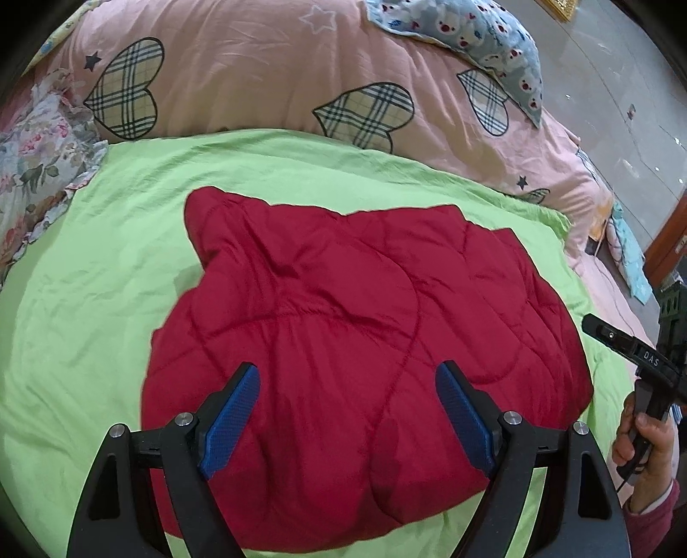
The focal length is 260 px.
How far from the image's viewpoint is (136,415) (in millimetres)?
163

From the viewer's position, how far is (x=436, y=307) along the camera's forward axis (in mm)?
224

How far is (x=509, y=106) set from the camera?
481mm

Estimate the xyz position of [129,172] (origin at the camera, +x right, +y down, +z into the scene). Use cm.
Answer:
(-34.6, -18.0, 30.0)

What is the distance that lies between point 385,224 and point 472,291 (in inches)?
4.49

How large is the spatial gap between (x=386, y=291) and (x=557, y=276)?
545mm

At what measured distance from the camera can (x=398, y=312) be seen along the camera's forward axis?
210 millimetres

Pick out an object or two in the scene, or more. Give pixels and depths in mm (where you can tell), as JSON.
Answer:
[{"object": "floral pillow", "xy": [34, 159]}, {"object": "pink heart-print duvet", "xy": [258, 65], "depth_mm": 354}, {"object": "red quilted jacket", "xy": [357, 335], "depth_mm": 192}, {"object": "green sheet", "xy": [86, 301]}]

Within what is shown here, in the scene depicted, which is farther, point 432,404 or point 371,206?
point 371,206

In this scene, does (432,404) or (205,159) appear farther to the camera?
(205,159)

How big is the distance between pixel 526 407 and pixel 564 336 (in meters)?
0.138

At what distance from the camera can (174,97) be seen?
0.328m

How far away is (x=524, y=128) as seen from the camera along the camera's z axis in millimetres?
514

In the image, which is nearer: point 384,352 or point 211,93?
point 384,352

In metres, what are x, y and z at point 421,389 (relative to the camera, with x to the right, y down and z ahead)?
(0.055, 0.075, 0.172)

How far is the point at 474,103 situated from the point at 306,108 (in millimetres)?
397

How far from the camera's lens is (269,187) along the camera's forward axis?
372 mm

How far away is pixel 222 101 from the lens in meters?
0.394
